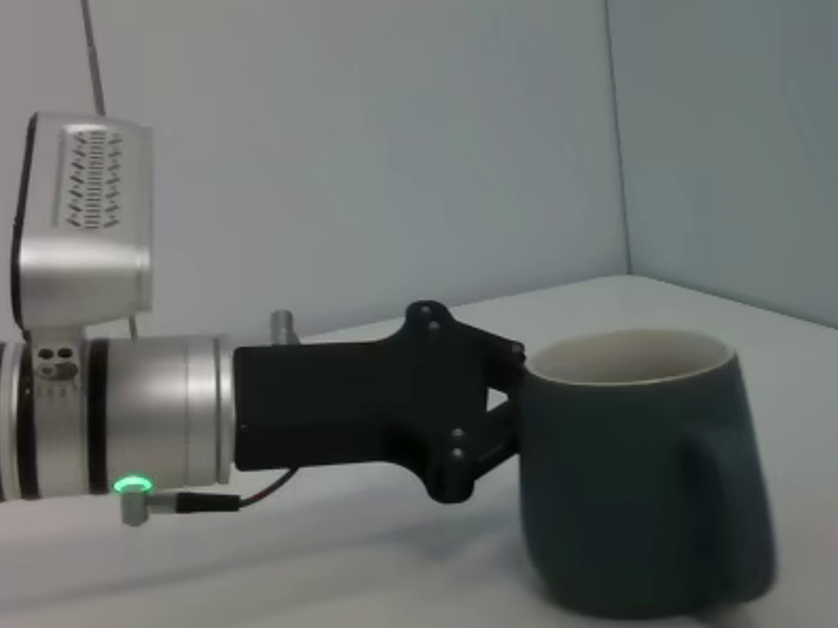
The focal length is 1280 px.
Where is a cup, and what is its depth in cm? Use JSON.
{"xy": [648, 523], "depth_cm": 44.7}
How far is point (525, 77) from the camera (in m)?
0.95
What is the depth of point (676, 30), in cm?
88.9
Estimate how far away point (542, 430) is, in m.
0.47
